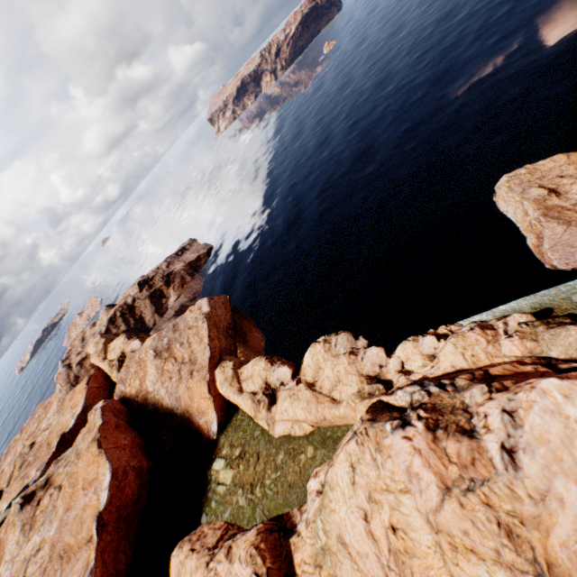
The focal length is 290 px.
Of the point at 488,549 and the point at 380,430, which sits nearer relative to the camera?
the point at 488,549

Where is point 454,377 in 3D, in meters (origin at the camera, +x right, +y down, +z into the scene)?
(11.57, 6.18, 20.06)

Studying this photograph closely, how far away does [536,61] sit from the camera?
40688 millimetres

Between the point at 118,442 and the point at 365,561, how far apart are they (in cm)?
3544

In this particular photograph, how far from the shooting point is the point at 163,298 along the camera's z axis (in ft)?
259

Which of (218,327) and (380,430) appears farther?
(218,327)

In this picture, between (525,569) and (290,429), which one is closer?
(525,569)

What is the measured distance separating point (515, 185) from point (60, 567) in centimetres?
6258

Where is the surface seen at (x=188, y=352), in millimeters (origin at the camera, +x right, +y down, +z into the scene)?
(-16521, 10690, 47844)

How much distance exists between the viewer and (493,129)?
39.1m

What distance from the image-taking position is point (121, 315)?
3031 inches

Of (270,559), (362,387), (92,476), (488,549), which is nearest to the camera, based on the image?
(488,549)

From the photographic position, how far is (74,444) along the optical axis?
2000 inches

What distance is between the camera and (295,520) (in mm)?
23250

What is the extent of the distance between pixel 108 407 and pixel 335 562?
150ft

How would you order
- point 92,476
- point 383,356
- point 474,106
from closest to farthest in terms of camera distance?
point 383,356
point 92,476
point 474,106

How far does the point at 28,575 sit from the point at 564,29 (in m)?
96.2

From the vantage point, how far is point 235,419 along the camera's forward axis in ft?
126

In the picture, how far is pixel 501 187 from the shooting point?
3170cm

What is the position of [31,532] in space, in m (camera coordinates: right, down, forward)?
(-35.49, 33.63, 39.78)

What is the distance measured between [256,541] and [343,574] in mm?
7273

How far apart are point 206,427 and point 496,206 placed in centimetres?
4533

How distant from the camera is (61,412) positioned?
6519 centimetres
